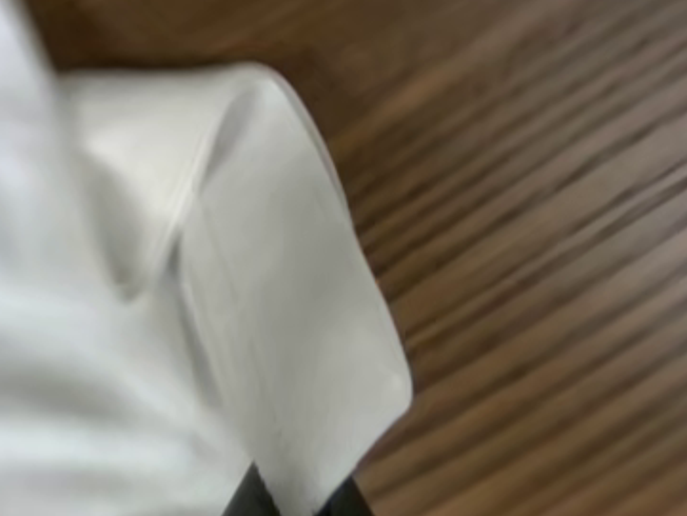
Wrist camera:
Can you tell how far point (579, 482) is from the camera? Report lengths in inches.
I'd estimate 5.2 in.
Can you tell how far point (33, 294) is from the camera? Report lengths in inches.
I'd estimate 4.0 in.
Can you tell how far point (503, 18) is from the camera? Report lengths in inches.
I'd estimate 4.1 in.
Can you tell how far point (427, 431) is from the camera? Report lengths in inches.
I'd estimate 4.9 in.
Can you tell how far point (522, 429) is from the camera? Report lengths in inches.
I'd estimate 5.0 in.
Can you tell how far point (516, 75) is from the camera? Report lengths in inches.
I'd estimate 4.2 in.
